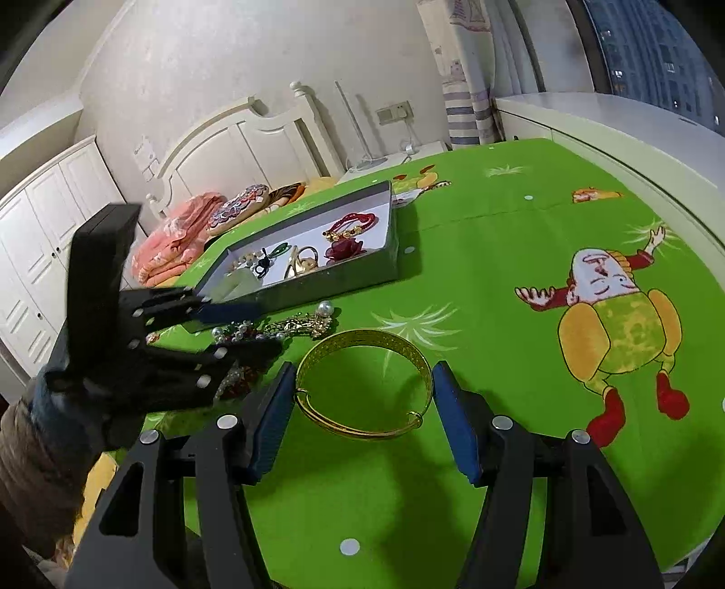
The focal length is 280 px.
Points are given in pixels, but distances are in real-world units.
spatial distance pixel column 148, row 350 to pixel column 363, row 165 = 132.7 cm
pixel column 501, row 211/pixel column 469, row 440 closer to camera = Pixel column 469, row 440
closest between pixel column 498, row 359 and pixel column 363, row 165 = Pixel column 498, row 359
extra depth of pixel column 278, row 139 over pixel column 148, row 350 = 114.5 cm
